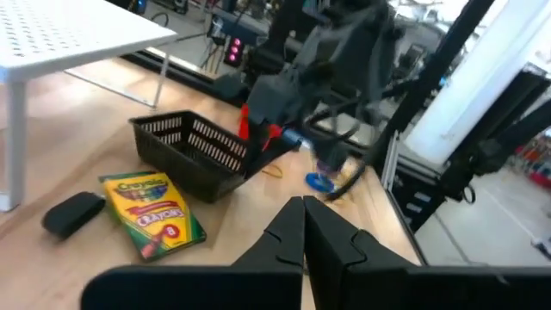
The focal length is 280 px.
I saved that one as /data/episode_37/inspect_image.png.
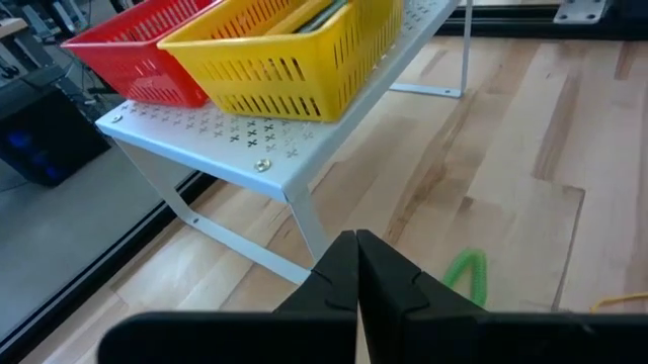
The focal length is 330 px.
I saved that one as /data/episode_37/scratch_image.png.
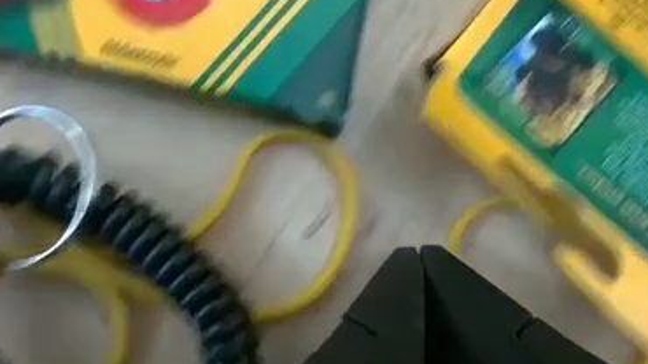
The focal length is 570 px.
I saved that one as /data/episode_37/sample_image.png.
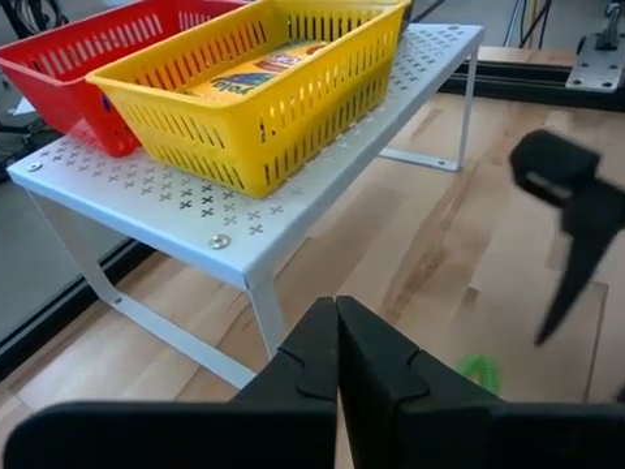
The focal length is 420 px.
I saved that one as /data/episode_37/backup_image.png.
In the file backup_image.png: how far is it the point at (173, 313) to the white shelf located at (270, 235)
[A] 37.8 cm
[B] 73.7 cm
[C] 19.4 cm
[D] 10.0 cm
[C]
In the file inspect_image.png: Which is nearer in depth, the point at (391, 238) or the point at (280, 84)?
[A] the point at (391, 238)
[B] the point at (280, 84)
[B]
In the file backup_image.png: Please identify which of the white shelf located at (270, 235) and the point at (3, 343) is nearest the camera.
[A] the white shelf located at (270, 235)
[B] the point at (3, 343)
[A]
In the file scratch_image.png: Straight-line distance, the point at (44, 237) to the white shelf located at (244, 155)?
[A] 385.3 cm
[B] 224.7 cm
[B]
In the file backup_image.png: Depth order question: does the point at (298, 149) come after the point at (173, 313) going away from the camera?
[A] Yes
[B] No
[B]
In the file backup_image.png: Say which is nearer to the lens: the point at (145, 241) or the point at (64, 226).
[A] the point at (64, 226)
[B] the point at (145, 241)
[B]
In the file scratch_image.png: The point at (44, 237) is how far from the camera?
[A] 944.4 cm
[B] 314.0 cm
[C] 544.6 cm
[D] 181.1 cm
[D]
